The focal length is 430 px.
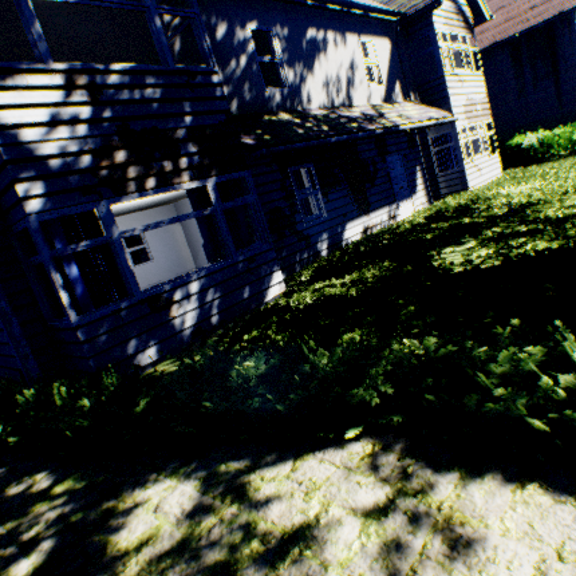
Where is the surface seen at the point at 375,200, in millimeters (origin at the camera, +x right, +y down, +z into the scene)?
(2841, -2850, 13822)

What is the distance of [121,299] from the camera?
7.00m

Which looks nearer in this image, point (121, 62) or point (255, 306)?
point (255, 306)

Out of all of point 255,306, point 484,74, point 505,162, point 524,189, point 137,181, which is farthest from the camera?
point 484,74

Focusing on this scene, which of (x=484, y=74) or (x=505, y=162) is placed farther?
(x=484, y=74)

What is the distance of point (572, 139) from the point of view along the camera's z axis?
2138 cm

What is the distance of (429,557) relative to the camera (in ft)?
8.84

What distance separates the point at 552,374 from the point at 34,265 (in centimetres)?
708

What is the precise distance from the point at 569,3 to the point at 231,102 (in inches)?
915

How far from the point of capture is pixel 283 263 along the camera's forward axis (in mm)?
10660

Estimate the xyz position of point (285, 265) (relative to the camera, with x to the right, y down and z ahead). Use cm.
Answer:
(-5, -56, 1072)

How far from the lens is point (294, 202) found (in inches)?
437

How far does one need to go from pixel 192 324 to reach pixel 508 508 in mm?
5561

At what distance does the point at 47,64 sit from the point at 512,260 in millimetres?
7620

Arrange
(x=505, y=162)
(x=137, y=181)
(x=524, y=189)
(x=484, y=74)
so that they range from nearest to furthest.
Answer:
(x=137, y=181)
(x=524, y=189)
(x=505, y=162)
(x=484, y=74)

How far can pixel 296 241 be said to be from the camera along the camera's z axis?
11.1 m

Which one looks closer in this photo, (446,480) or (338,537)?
(338,537)

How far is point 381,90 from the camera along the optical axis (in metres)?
14.6

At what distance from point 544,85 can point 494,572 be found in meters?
28.8

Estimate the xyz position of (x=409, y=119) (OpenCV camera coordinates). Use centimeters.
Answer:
(383, -532, 1347)

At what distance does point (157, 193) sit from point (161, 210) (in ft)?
42.8

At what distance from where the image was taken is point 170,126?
292 inches

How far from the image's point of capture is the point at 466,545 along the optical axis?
8.89 feet
